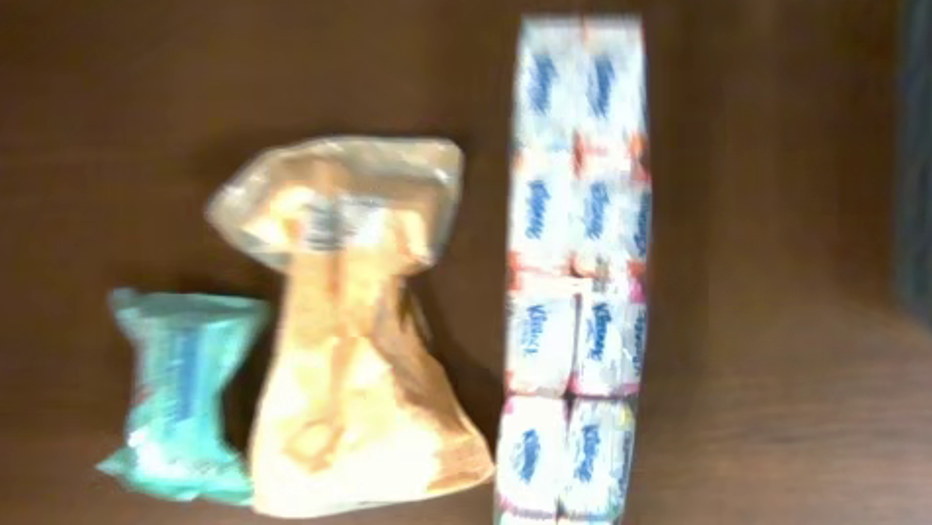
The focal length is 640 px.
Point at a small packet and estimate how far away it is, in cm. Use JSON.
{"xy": [186, 392], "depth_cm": 33.6}
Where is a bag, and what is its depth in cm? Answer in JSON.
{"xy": [351, 345], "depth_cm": 33.5}
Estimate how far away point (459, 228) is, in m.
0.353
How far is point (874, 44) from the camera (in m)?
0.313
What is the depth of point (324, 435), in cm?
33.8
